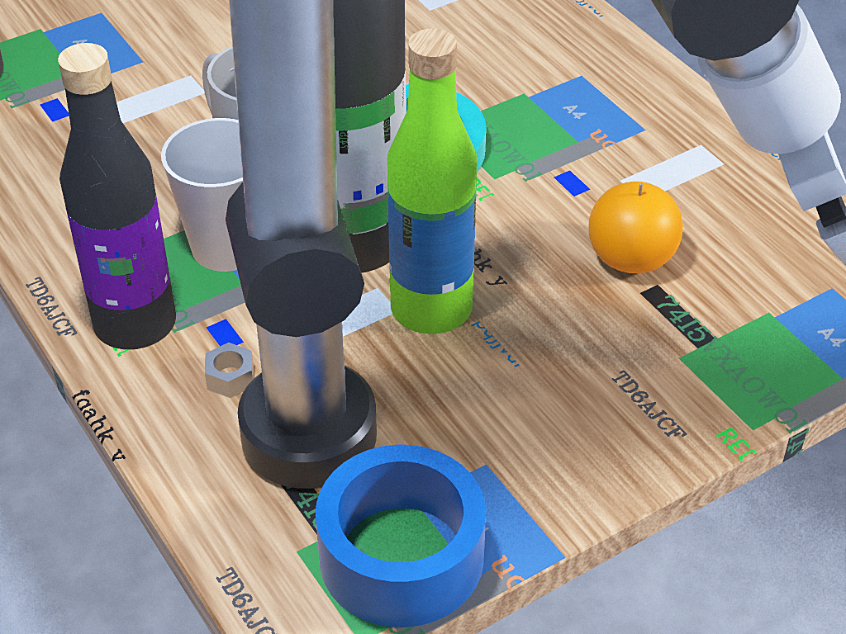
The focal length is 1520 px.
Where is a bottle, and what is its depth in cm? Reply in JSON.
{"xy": [112, 210], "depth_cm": 98.2}
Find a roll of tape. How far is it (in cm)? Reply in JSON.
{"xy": [401, 489], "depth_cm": 96.3}
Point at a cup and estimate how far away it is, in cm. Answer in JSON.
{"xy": [201, 203], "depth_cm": 107.2}
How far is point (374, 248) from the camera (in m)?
1.117
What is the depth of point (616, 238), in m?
1.090
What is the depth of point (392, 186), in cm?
100.7
